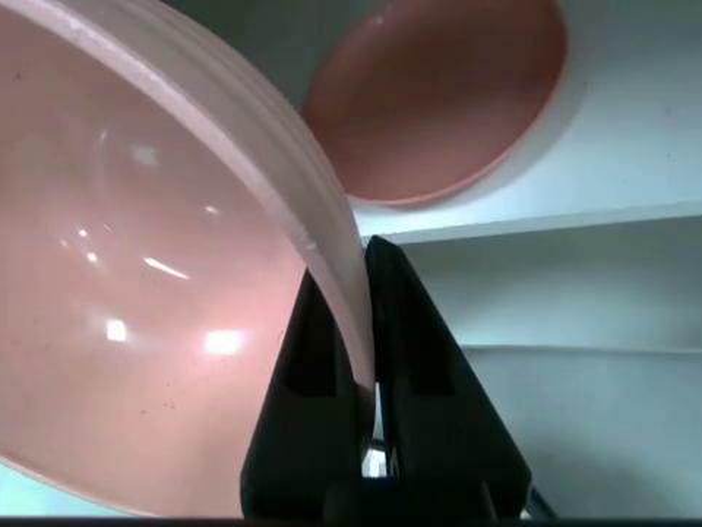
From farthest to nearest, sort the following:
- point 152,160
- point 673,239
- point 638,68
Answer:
1. point 673,239
2. point 638,68
3. point 152,160

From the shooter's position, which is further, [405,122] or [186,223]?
[405,122]

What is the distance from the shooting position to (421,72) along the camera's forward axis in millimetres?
288

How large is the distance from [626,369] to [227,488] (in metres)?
0.537

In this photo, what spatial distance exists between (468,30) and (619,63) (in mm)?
81

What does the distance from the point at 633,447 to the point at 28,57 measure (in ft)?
2.026

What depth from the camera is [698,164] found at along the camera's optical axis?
21.9 cm

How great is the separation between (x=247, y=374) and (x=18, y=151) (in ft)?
0.312

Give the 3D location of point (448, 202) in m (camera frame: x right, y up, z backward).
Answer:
(0.054, 0.033, -0.270)

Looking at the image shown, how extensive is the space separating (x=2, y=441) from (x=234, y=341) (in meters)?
0.075

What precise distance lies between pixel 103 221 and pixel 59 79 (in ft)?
0.152

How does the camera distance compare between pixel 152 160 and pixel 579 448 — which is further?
pixel 579 448

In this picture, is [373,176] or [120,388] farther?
[373,176]

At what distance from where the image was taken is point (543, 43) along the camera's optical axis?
249 mm

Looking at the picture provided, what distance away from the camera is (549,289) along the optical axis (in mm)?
503

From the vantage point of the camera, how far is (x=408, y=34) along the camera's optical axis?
0.297 meters

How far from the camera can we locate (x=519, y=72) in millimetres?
252

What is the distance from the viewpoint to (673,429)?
1.691 feet

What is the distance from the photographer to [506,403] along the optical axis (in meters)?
0.597

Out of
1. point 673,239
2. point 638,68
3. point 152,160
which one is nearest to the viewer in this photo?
point 152,160

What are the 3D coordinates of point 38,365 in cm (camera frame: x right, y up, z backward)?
(-10.0, -3.3, -14.8)

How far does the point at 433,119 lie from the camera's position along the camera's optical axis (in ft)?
0.902

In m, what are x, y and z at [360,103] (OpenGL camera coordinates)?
(0.006, 0.101, -0.306)
